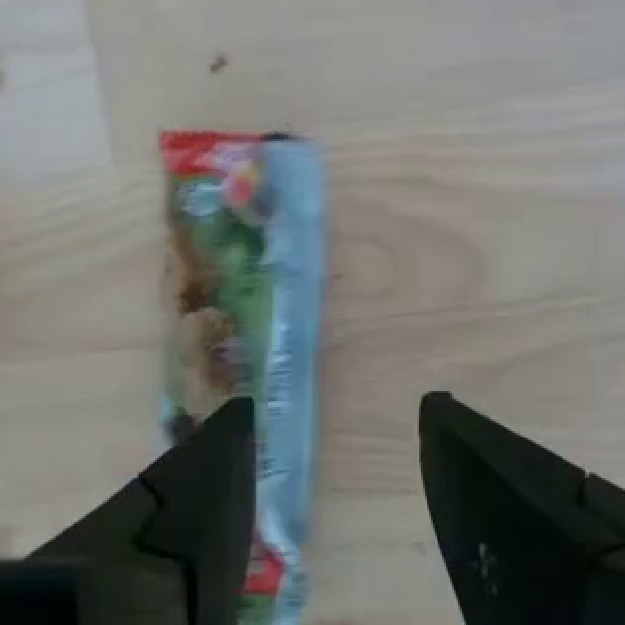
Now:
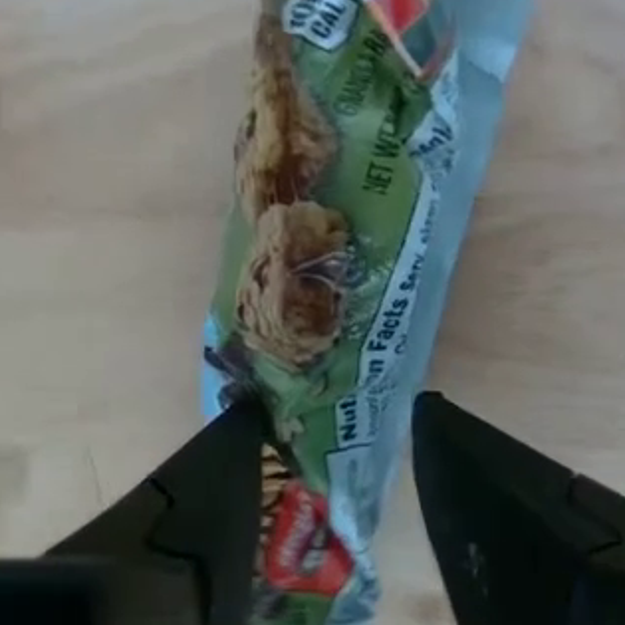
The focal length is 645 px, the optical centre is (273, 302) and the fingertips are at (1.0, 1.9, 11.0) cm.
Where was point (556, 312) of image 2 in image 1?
[378, 397]
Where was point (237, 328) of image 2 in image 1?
[178, 403]
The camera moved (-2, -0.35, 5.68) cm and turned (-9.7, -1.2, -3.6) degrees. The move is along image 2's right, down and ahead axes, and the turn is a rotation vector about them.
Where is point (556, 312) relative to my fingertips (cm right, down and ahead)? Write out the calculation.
Same point in image 1: (378, 397)
Lens distortion: small
Without the rotation = (378, 397) rotated by (9.7, 1.2, 3.6) degrees = (388, 294)
Shift in x = 388 - 556 = -168 px
Pixels from centre = 388 - 273 = 115 px
Depth = (focal length × move right - pixels from centre × move ahead) / shift = (645 × (-2) - 115 × 5.68) / (-168) = (-1290 - 653.2) / (-168) = -1943.2 / (-168) = 11.6 cm
Right of the camera = (x - centre x) × depth / focal length = (556 - 273) × 11.6 / 645 = 5.1 cm
Down from the camera = (y - centre y) × depth / focal length = (312 - 302) × 11.6 / 645 = 0.2 cm
From the fingertips = (right, down, depth) - fingertips = (5.1, 0.2, 11.6) - (1.0, 1.9, 11.0) = (4.1, -1.7, 0.6) cm
Between the fingers? maybe
